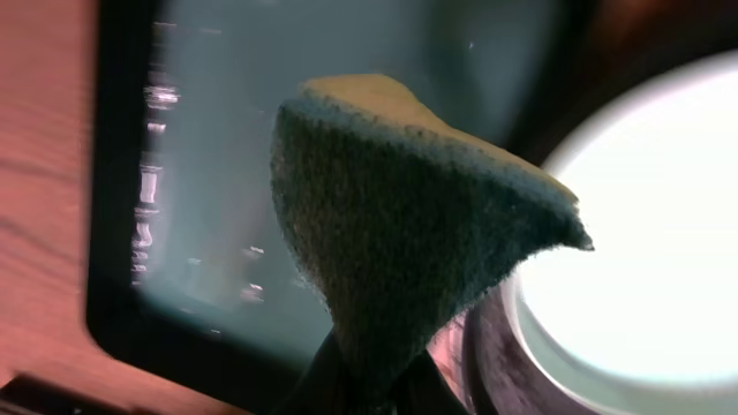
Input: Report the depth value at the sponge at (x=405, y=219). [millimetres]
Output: I'd estimate 66 mm.
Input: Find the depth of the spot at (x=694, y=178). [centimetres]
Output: Around 17.0 cm.
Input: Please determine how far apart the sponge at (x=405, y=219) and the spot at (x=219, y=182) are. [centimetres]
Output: About 17.0 cm.
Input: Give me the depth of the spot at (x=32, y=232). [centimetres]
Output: Roughly 25.2 cm.
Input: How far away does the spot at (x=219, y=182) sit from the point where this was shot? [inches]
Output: Maybe 8.2 in.
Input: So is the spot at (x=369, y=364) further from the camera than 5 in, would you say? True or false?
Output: false
